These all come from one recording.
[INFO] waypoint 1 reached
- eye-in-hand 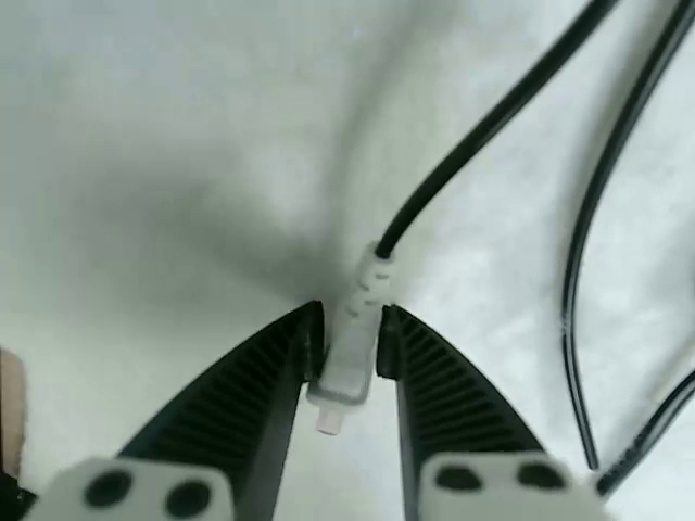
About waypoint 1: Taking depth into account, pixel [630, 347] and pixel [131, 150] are 13.7 cm apart.
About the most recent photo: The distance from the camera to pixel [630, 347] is 13.5 cm.
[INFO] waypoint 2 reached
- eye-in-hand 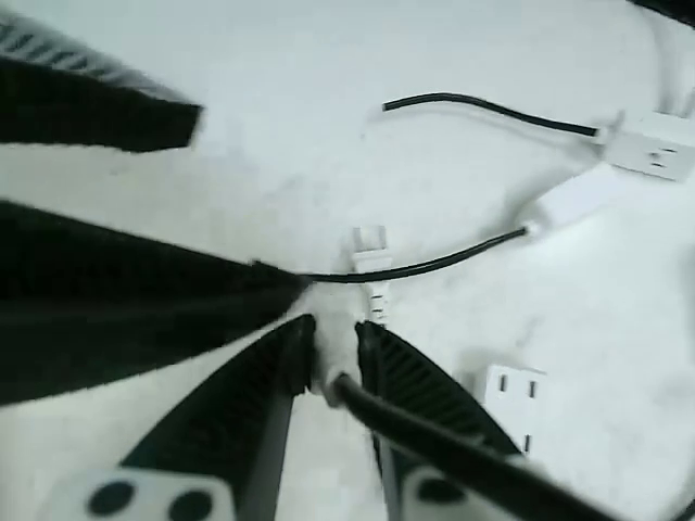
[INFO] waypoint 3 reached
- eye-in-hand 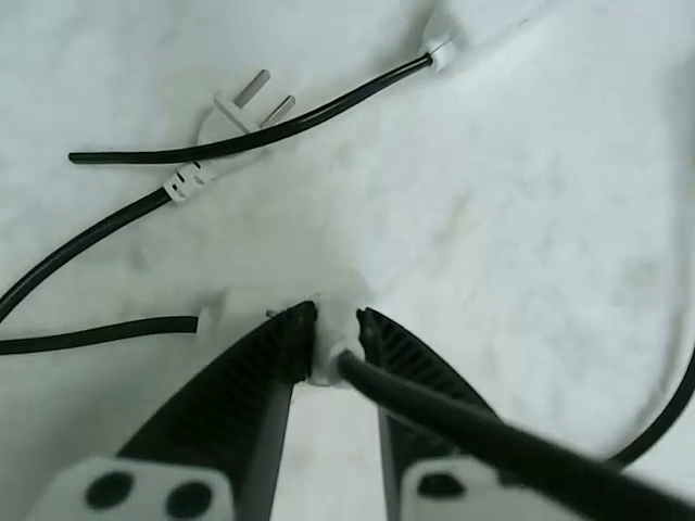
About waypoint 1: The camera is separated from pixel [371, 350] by 12.4 cm.
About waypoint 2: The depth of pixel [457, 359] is 23.5 cm.
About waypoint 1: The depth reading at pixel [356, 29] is 9.8 cm.
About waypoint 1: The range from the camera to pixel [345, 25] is 9.8 cm.
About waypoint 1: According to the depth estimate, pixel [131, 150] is 11.2 cm from the camera.
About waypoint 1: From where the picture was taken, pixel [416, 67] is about 10.2 cm away.
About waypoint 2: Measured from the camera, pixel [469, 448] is 7.5 cm away.
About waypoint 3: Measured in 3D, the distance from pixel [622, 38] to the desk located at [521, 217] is 7.8 cm.
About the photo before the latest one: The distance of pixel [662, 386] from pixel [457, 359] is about 9.3 cm.
